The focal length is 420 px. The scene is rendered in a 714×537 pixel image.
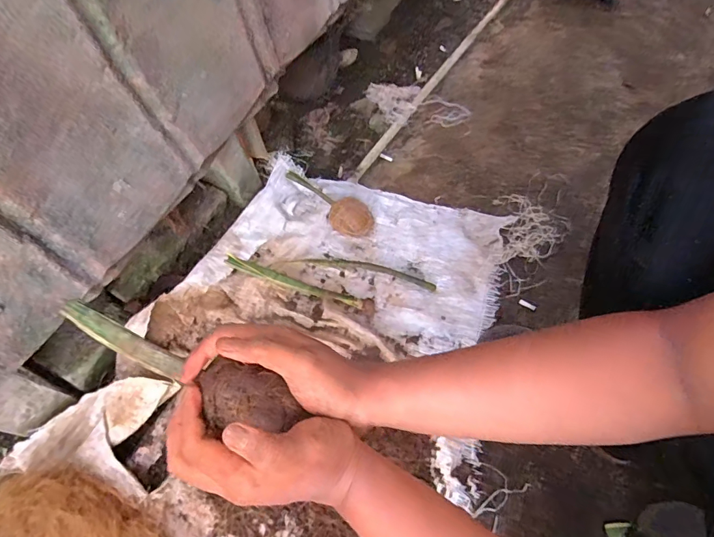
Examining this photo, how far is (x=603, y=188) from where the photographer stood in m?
0.871

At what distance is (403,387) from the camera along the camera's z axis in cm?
33.7

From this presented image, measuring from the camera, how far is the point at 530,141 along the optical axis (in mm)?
953

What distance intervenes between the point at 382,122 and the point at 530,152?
1.132 feet

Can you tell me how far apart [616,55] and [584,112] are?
228 millimetres

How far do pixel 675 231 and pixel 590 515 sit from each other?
1.414 ft

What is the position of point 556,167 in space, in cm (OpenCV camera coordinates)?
(43.3, -21.9, 90.8)

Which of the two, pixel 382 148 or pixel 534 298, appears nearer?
pixel 534 298

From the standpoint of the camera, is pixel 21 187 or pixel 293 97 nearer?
pixel 21 187

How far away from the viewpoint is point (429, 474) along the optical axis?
24.57 inches

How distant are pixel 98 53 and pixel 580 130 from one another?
92.8cm

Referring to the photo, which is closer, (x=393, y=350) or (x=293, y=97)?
(x=393, y=350)

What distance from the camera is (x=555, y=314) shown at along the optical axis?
739mm

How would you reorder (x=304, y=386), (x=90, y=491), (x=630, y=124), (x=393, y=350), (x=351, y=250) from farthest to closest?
(x=630, y=124) → (x=351, y=250) → (x=393, y=350) → (x=90, y=491) → (x=304, y=386)

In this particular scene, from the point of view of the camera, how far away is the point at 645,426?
0.317m

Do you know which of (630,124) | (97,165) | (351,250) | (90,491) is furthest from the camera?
(630,124)

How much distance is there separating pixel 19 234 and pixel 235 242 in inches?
16.72

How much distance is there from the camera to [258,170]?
916 millimetres

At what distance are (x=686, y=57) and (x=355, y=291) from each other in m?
0.992

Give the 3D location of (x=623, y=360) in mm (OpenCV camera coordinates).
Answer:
(200, 69, 315)

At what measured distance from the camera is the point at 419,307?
2.510 feet

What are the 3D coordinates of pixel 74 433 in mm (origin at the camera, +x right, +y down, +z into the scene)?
(-436, 255, 651)

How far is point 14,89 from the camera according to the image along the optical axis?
1.324 feet
